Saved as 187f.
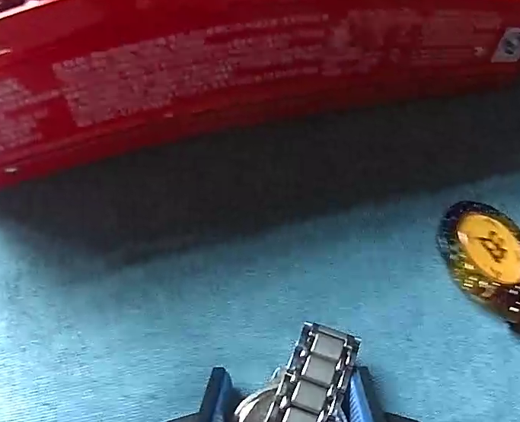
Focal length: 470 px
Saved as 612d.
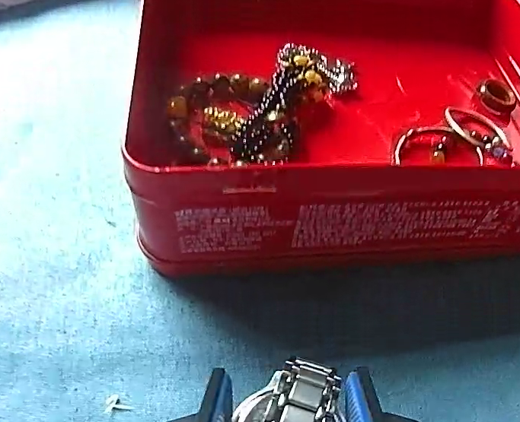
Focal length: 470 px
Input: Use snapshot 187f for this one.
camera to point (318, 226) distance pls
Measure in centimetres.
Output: 14.7
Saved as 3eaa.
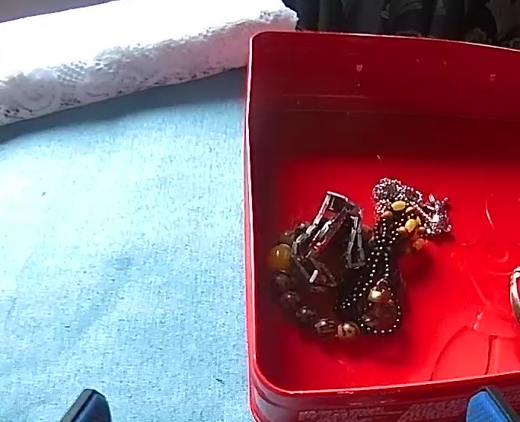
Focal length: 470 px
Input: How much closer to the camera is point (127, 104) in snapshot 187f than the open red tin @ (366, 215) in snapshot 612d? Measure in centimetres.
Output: 3.3
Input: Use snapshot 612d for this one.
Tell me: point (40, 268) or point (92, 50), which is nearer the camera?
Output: point (40, 268)
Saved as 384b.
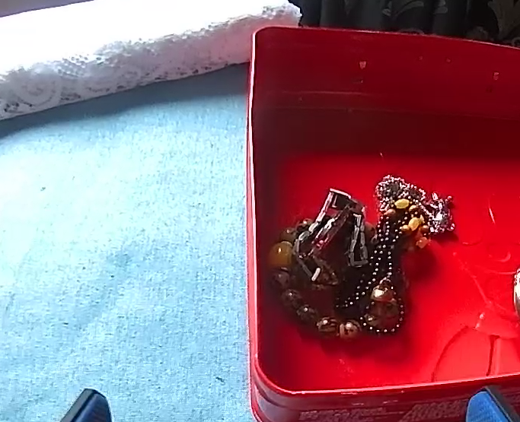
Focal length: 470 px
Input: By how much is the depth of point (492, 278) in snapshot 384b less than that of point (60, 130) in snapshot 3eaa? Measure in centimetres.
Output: 8.5
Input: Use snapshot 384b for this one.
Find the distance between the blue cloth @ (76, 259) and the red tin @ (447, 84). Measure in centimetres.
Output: 27.2
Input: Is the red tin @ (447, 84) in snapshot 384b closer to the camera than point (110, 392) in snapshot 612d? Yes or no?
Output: no
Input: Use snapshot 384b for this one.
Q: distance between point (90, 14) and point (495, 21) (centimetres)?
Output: 92.2
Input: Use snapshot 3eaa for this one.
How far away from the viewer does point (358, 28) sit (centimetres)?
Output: 86.2
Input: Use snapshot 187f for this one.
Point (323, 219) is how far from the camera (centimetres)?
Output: 14.8
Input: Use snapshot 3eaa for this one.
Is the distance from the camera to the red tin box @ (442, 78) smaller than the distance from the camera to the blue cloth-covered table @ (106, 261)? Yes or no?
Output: no
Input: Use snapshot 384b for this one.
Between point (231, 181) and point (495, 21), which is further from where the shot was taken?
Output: point (495, 21)
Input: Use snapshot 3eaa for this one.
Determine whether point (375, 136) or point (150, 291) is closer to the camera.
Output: point (150, 291)
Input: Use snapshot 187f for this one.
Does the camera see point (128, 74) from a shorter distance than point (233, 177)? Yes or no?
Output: yes
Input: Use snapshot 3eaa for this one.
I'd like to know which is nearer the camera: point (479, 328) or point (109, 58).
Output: point (479, 328)
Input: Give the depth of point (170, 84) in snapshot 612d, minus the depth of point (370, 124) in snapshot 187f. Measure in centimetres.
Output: 8.9
